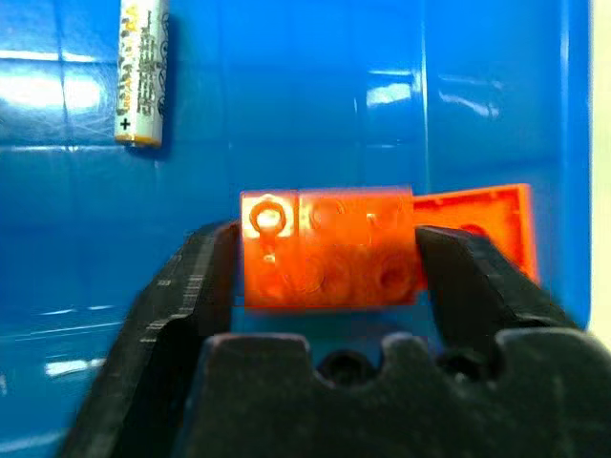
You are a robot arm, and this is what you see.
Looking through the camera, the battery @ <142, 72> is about 11.9 cm away.
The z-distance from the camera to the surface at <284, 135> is 13.8 cm.
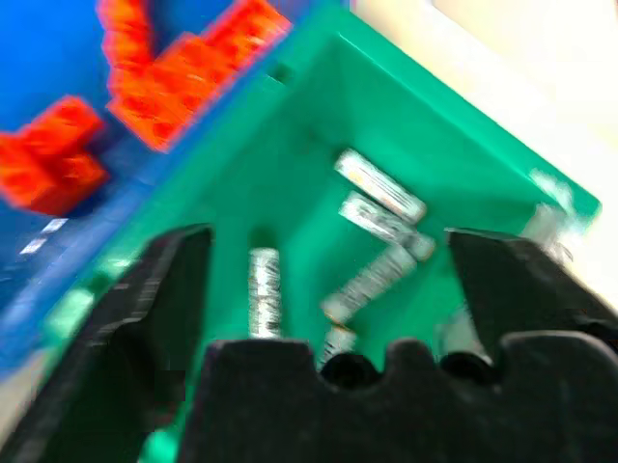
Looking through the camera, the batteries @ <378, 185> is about 20.0 cm away.
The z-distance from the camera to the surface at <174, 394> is 6.7 cm.
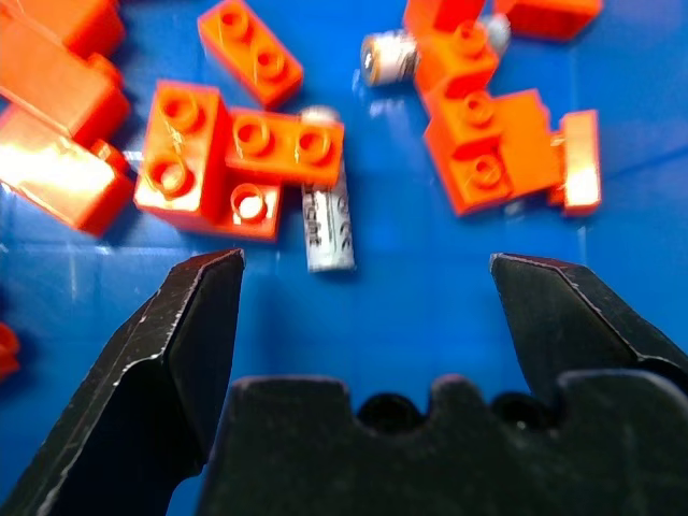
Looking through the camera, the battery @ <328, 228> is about 11.4 cm away.
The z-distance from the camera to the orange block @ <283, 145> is 10.9 cm.
